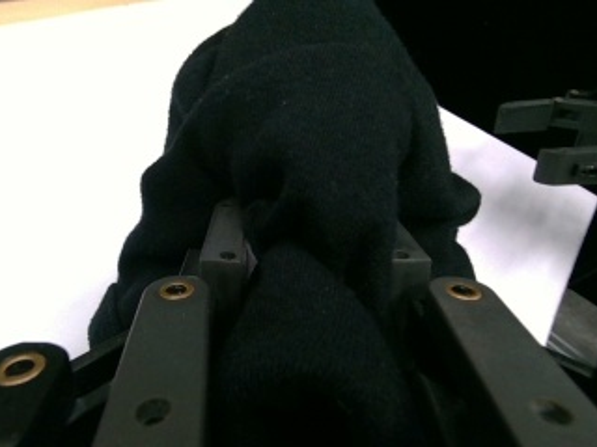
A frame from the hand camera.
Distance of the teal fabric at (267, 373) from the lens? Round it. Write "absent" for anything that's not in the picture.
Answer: absent
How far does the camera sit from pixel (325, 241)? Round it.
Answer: 0.07 metres
